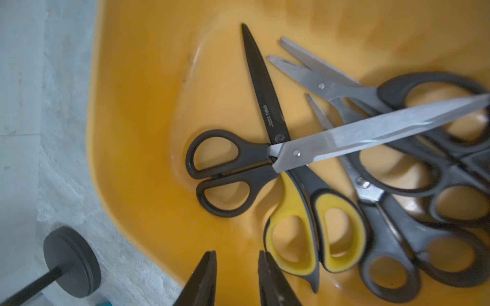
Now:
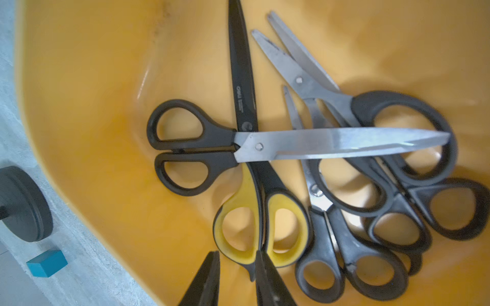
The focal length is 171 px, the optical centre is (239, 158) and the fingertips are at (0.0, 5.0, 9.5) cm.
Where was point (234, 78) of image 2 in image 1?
[259, 99]
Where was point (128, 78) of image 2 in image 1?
[165, 121]
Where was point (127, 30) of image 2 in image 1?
[164, 84]
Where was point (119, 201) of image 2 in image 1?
[174, 234]
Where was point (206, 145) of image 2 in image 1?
[243, 164]
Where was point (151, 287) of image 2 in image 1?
out of view
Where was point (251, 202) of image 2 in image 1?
[298, 209]
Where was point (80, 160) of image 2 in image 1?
[137, 202]
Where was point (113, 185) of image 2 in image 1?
[166, 220]
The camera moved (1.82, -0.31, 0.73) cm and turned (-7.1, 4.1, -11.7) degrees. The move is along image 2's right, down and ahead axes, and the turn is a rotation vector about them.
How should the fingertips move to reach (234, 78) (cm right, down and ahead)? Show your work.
Same point in image 1: (259, 99)
Lens distortion: small
With the camera's turn undone = (259, 99) rotated by (7.1, -4.1, 11.7) degrees = (262, 79)
Parallax in x = 262 - 234 = 28 px
Pixels from centre = 262 - 239 = 23 px
Depth = (focal length × move right - pixels from centre × move ahead) / parallax = (171 × 1.82 - 23 × 0.73) / 28 = (311.22 - 16.79) / 28 = 294.43 / 28 = 10.5 cm
Right of the camera ≈ -0.3 cm
Down from the camera ≈ -4.6 cm
Offset = (right, down, depth) - fingertips = (-0.3, -4.6, 10.5) - (0.0, 5.0, 9.5) = (-0.3, -9.6, 1.0) cm
Between the fingers? no
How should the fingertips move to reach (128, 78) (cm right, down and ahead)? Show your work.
Same point in image 1: (165, 121)
Lens distortion: small
With the camera's turn undone = (165, 121) rotated by (7.1, -4.1, 11.7) degrees = (159, 80)
Parallax in x = 159 - 128 = 31 px
Pixels from centre = 159 - 239 = -80 px
Depth = (focal length × move right - pixels from centre × move ahead) / parallax = (171 × 1.82 - (-80) × 0.73) / 31 = (311.22 - (-58.4)) / 31 = 369.62 / 31 = 11.9 cm
Right of the camera ≈ -7.7 cm
Down from the camera ≈ -5.2 cm
Offset = (right, down, depth) - fingertips = (-7.7, -5.2, 11.9) - (0.0, 5.0, 9.5) = (-7.7, -10.2, 2.4) cm
Between the fingers? no
